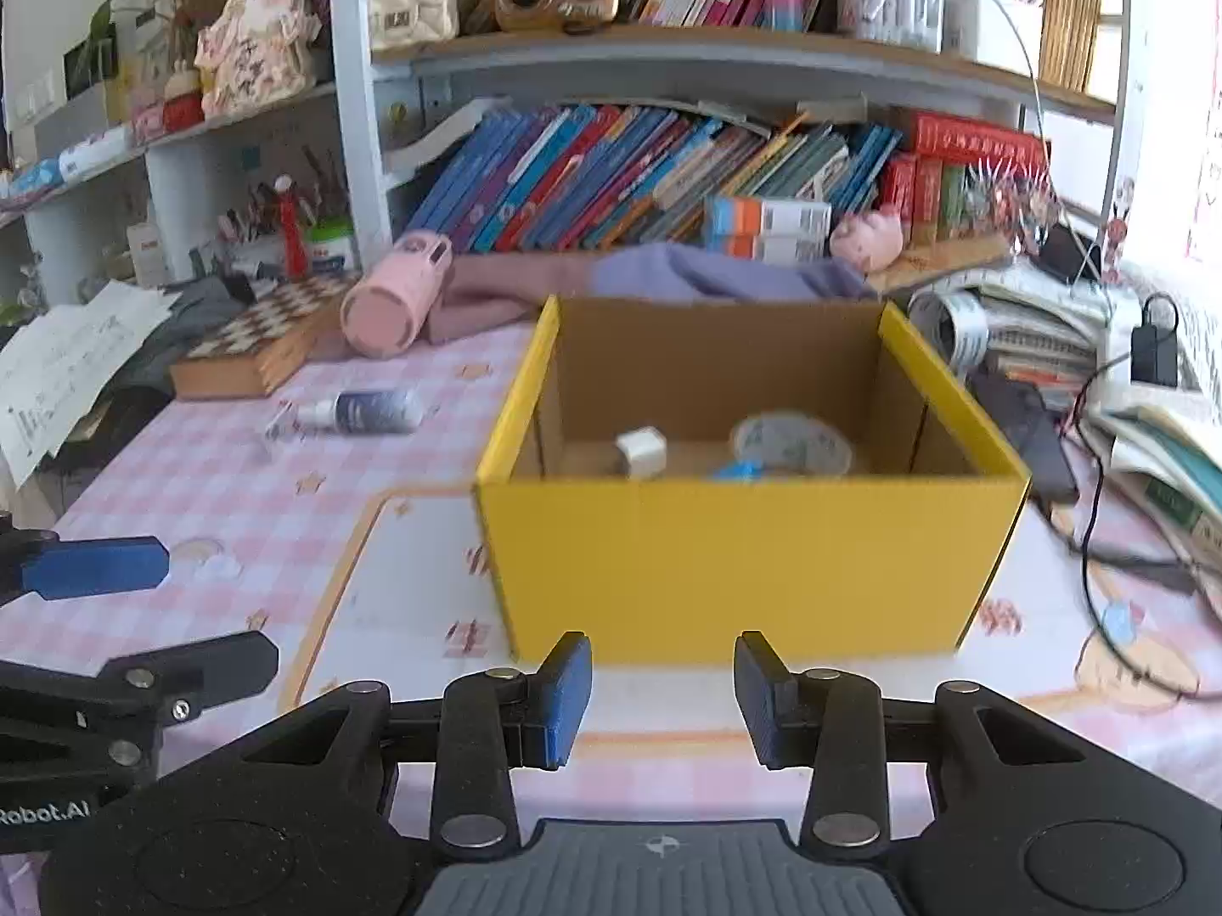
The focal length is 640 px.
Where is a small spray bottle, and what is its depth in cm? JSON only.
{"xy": [366, 412], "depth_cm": 48.3}
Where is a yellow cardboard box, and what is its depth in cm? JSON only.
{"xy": [748, 559], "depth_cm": 27.0}
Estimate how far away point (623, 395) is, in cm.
46.0
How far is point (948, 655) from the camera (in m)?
0.319
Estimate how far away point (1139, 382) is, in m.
0.498
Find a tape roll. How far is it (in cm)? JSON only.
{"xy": [791, 441], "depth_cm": 44.2}
